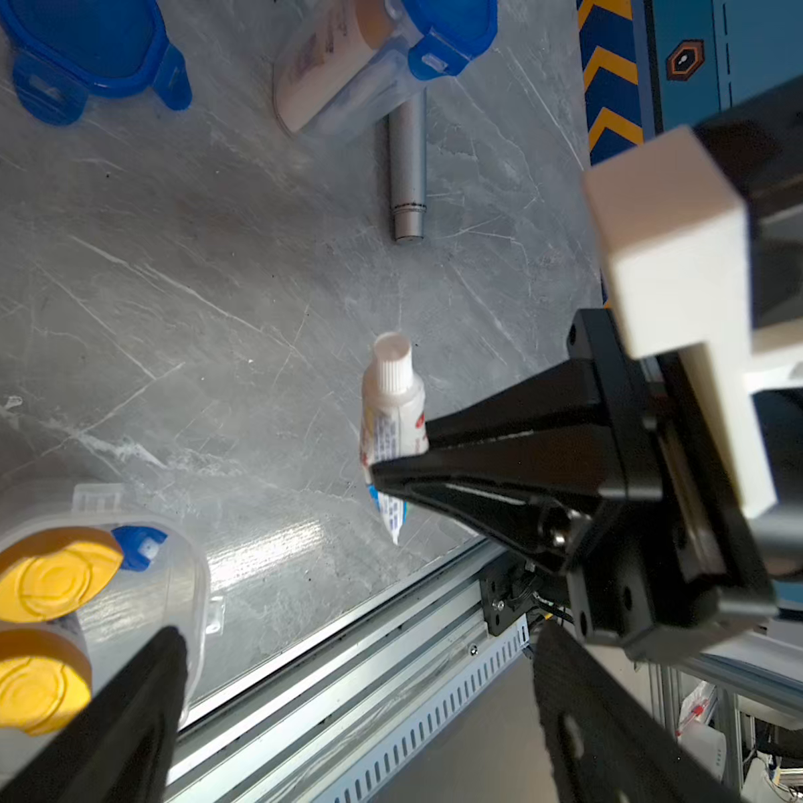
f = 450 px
Can you tell me how I should move the hand, sideways, vertically and forward or back, to get to the toothpaste tube?
=> Travel 1.0 centimeters right, 0.4 centimeters up and 7.3 centimeters forward.
What is the projected distance from the fingertips to the blue four-tab lid at x=90, y=45 along the approach direction?
=> 24.9 centimeters ahead.
Tell me the sideways distance I'd have to cover to line up with the blue four-tab lid at x=90, y=45.
=> Close to 15.5 centimeters left.
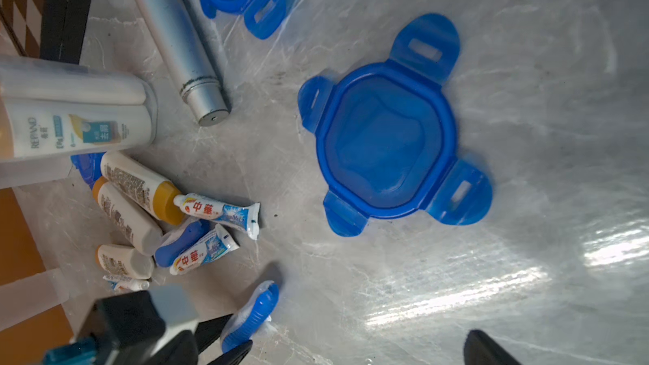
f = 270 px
What is the projected distance from the fingertips to the yellow cap at x=169, y=212 along the approach direction?
=> 17.0 centimeters ahead.
Tell me the sideways distance I'd have to cover to line up with the yellow cap at x=169, y=212.
=> Close to 16.2 centimeters left.
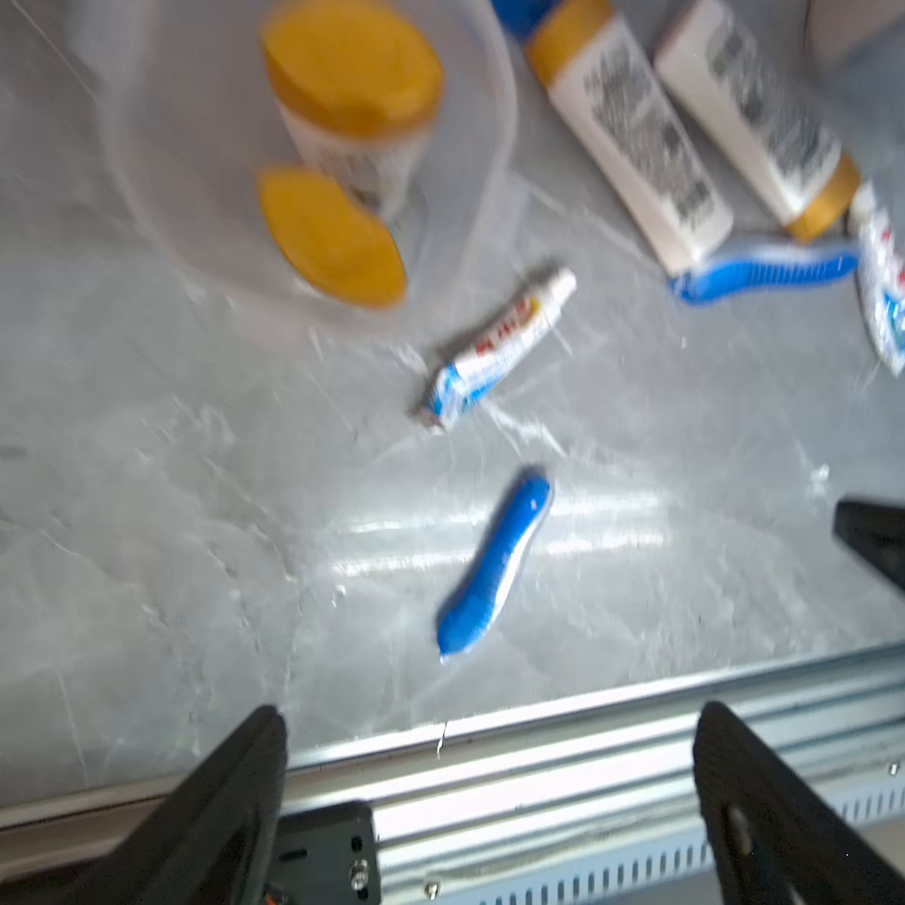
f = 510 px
What is the projected distance from the fingertips to the toothpaste tube at x=495, y=353 along the approach direction?
=> 17.1 centimeters ahead.
Tell me the sideways distance I'd have to cover to line up with the bottle at x=767, y=130.
=> Close to 12.9 centimeters right.
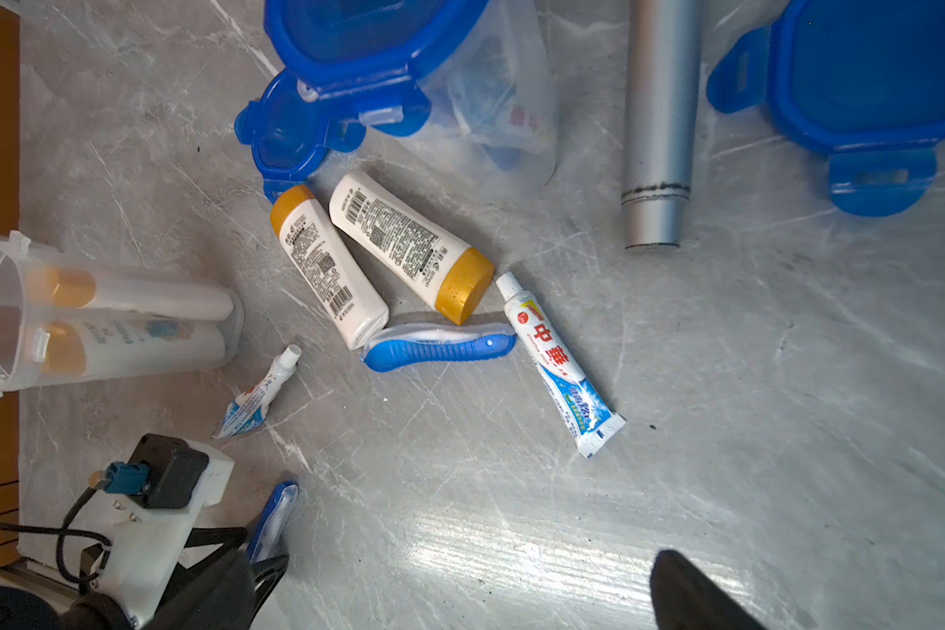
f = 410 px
What is the projected distance from the fingertips to the blue lid at x=876, y=68 along the approach direction?
=> 14.1 centimeters ahead.
Tell me the sideways distance I'd have to cover to line up with the blue lid at x=876, y=68.
=> Close to 18.0 centimeters right.
